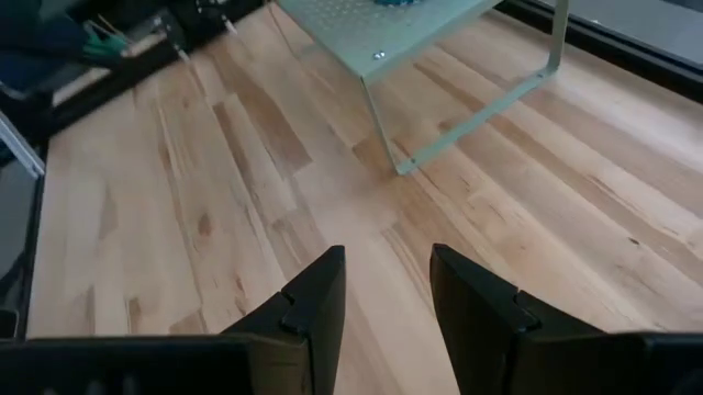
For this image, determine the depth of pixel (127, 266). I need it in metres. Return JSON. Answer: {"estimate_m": 0.435}
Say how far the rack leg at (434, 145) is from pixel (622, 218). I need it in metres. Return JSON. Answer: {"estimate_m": 0.182}
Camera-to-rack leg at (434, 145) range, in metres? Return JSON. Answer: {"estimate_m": 0.388}
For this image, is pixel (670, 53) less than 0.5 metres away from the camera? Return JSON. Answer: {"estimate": true}
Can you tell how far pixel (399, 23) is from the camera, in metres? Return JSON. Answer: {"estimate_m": 0.295}
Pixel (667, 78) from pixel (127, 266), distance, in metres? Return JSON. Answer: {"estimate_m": 0.621}
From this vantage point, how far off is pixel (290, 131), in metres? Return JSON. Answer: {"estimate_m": 0.476}
